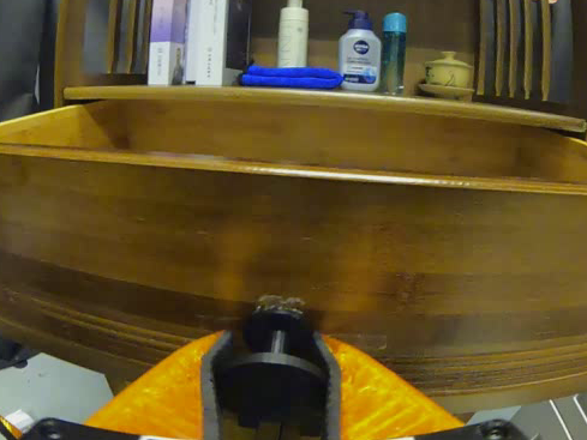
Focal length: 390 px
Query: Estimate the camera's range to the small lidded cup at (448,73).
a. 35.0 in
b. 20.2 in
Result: b. 20.2 in
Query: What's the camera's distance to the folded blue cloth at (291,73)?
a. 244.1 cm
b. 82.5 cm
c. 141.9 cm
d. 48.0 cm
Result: d. 48.0 cm
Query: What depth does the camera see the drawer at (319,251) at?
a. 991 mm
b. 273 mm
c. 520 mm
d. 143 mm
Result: d. 143 mm
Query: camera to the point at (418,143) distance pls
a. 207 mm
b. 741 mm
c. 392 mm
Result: c. 392 mm
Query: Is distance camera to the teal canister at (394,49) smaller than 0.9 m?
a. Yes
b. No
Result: a. Yes
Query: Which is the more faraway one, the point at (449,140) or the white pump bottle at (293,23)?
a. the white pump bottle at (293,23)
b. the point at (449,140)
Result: a. the white pump bottle at (293,23)
